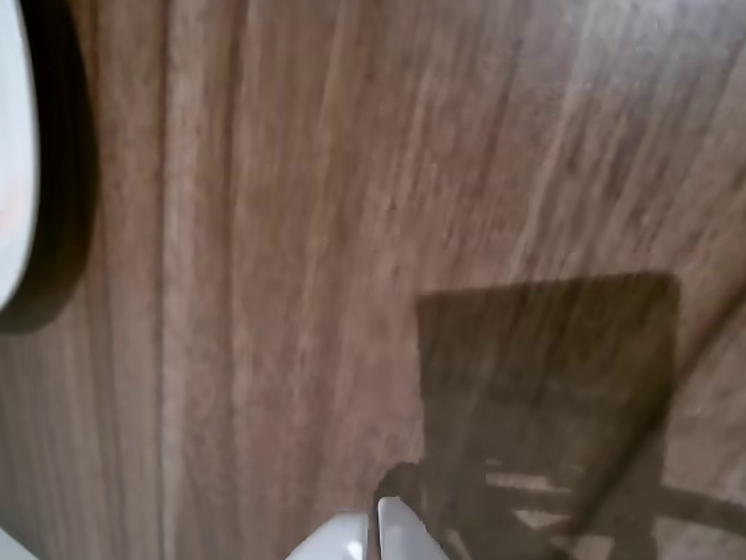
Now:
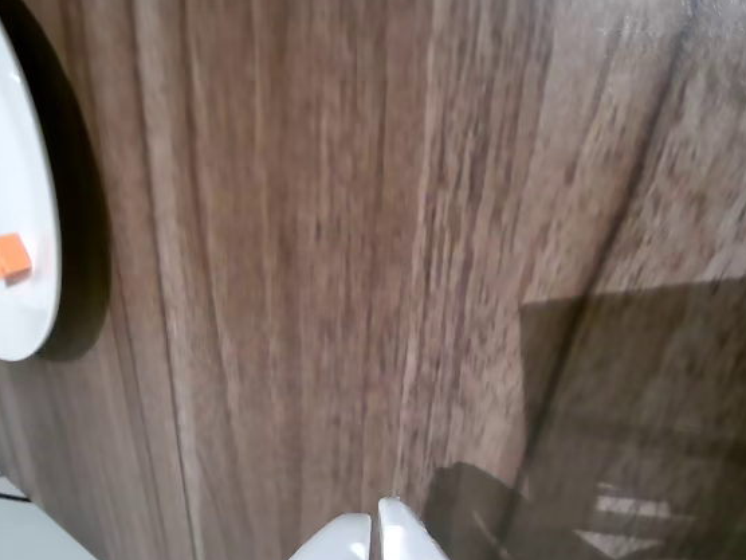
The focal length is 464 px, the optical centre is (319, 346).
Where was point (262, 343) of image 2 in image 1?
[291, 334]
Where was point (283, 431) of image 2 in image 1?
[302, 435]
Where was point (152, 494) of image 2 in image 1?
[115, 491]
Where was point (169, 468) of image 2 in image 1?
[143, 463]
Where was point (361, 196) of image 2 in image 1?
[455, 178]
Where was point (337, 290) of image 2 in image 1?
[402, 284]
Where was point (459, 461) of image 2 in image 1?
[524, 483]
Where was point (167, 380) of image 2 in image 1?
[154, 366]
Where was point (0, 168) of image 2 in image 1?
out of view
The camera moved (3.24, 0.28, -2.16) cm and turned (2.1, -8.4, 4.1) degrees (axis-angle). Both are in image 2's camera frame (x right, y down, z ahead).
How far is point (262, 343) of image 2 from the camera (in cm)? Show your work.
In image 1: (291, 334)
Lens distortion: small
With the camera's turn undone = (291, 334) rotated by (-2.1, 8.4, -4.1) degrees = (359, 351)
Shift in x = 359 - 262 = 97 px
Pixels from centre = 359 - 319 = 40 px
Depth = (focal length × move right - pixels from centre × move ahead) / shift = (464 × 3.24 - 40 × (-2.16)) / 97 = (1503.36 - (-86.4)) / 97 = 1589.76 / 97 = 16.4 cm
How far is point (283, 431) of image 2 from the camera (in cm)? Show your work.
In image 1: (302, 435)
Lens distortion: small
With the camera's turn undone = (302, 435) rotated by (-2.1, 8.4, -4.1) degrees = (377, 452)
Shift in x = 377 - 283 = 94 px
Pixels from centre = 377 - 319 = 58 px
Depth = (focal length × move right - pixels from centre × move ahead) / shift = (464 × 3.24 - 58 × (-2.16)) / 94 = (1503.36 - (-125.28)) / 94 = 1628.64 / 94 = 17.3 cm
